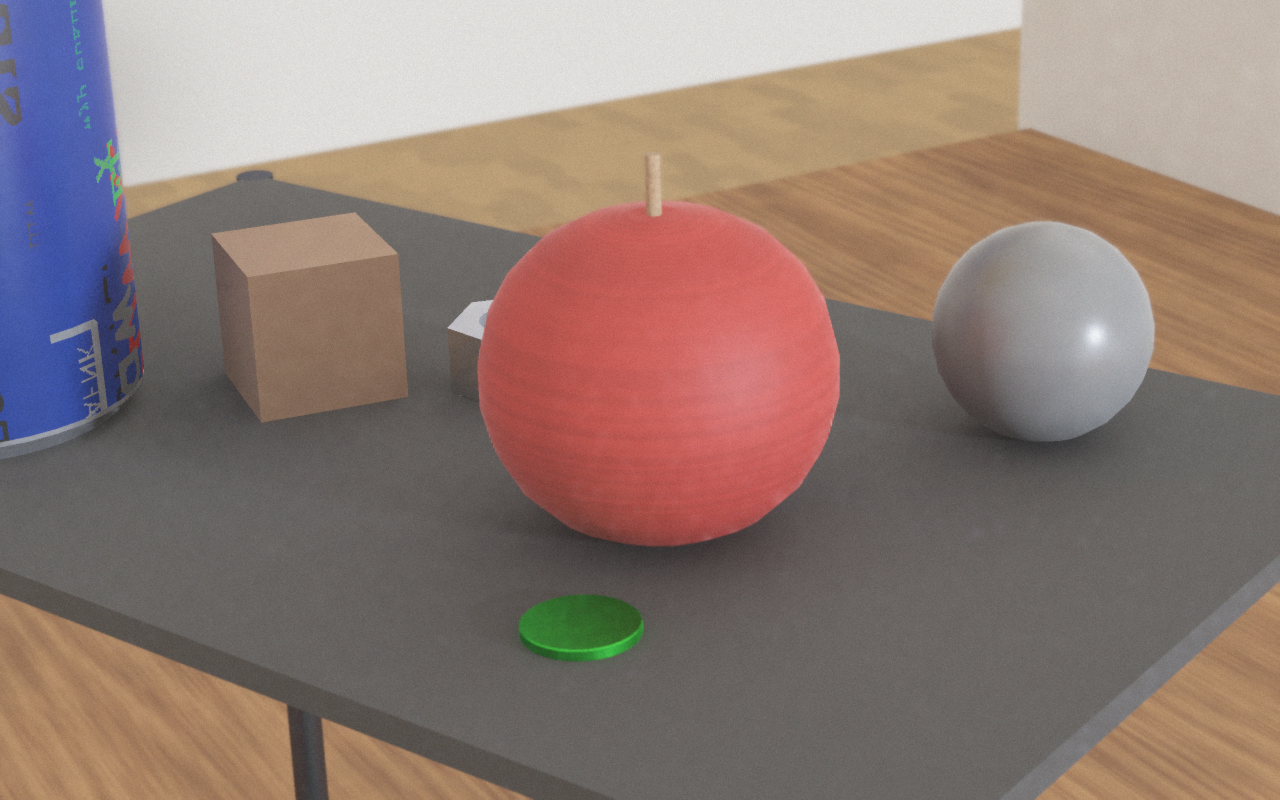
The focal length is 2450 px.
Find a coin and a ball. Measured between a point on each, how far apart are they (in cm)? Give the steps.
Coin: pixel (580, 627), depth ≈ 38.0 cm
Ball: pixel (1042, 331), depth ≈ 42.4 cm
Offset in the image plane ≈ 9.2 cm
Depth offset = 42.4 − 38.0 = 4.4 cm
Straight-line distance = √(offset in the image plane² + depth offset²) = √(9.2² + 4.4²) = 10.2 cm
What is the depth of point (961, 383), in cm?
43.5
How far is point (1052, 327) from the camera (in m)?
0.423
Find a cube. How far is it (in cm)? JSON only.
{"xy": [310, 316], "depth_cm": 46.4}
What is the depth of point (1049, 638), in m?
0.376
